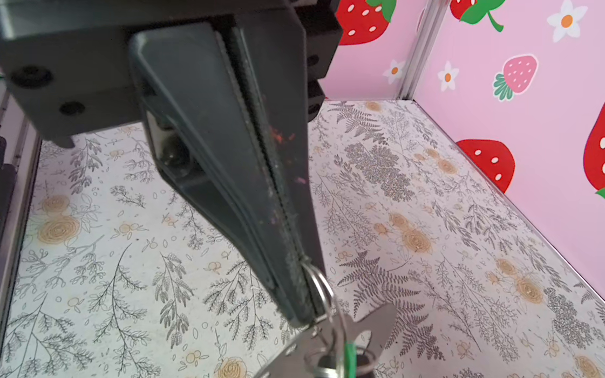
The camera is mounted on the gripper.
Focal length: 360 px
Find the depth of the spot at pixel x=174, y=110.
=> 92 millimeters
What's the distance between the spot at pixel x=454, y=170 and the spot at pixel x=594, y=155?
=> 228 millimeters
please estimate depth for the spot at pixel x=328, y=7
=> 132 millimeters
Could you tell me how far apart the spot at pixel x=471, y=179 and the spot at pixel x=328, y=7 really are?
=> 624 millimeters
More than 1300 millimeters between the camera and the spot at pixel x=544, y=12? Write 1 for yes and 0 for no.
=> 0
What is the distance between the camera and the spot at pixel x=594, y=155?
=> 521 millimeters
how far is it the spot at pixel x=544, y=12 to the spot at pixel x=174, y=110
=> 708 millimeters
How far off is the spot at pixel x=211, y=42 from whoever took this picture?
=> 95 millimeters
